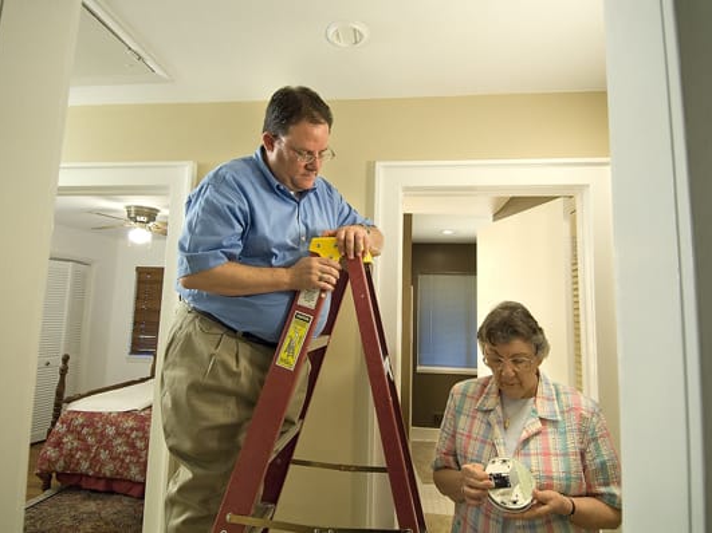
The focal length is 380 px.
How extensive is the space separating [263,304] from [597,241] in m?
1.33

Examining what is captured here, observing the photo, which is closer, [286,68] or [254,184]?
[254,184]

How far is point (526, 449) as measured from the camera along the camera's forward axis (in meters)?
1.19

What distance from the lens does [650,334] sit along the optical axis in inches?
14.7

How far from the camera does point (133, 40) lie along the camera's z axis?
138 cm

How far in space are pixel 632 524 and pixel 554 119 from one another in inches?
62.9

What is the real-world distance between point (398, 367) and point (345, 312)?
1.04ft

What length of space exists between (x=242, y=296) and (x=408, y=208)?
235cm

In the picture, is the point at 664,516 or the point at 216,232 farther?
the point at 216,232

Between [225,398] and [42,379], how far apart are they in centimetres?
553

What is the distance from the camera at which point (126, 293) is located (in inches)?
234

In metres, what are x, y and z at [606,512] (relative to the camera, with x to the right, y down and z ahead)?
(0.71, 0.69, 1.08)

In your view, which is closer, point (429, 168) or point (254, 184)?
point (254, 184)

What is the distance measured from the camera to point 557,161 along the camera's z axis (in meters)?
1.57

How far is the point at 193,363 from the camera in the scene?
1.03 m

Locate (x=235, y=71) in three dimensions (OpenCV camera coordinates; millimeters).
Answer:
(-494, -799, 1563)

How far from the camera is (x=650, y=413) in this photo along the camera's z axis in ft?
1.22

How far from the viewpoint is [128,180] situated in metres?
1.76

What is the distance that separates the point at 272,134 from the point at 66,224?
546 centimetres

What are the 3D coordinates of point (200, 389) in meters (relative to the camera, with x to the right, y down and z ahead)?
(-0.41, 0.33, 1.01)

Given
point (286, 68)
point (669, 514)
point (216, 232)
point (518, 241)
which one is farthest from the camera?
point (518, 241)

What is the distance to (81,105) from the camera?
1.83 m

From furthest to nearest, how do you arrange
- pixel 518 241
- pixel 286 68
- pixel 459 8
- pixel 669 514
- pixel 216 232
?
pixel 518 241 → pixel 286 68 → pixel 459 8 → pixel 216 232 → pixel 669 514
